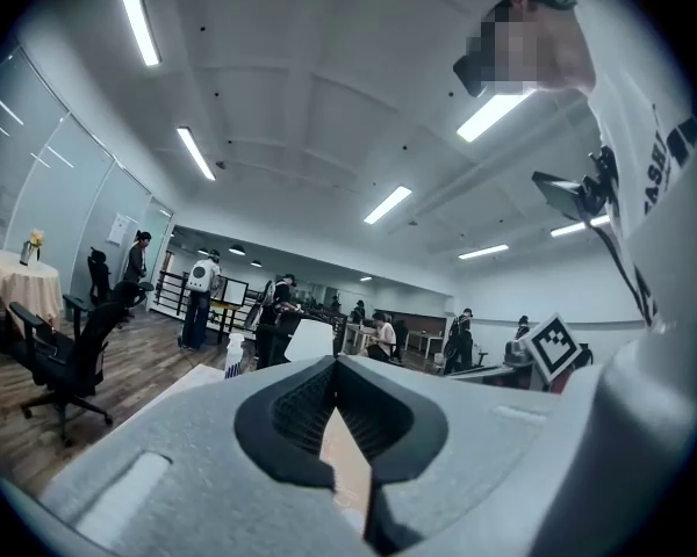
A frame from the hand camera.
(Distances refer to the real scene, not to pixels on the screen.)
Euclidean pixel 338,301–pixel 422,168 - 4.18 m
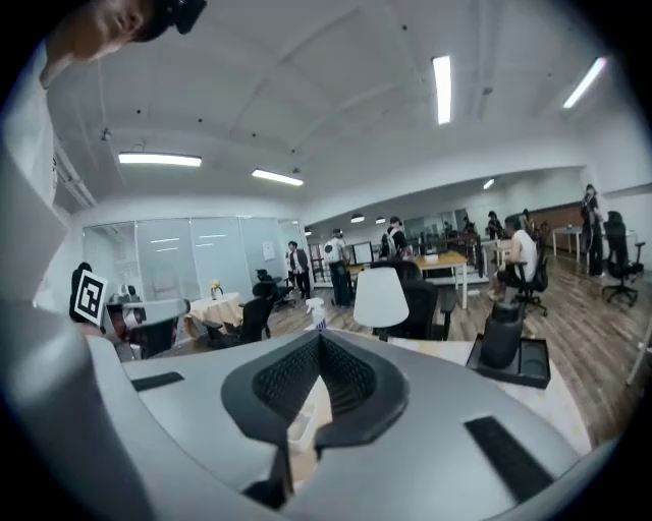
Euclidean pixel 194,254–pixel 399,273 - 3.43 m
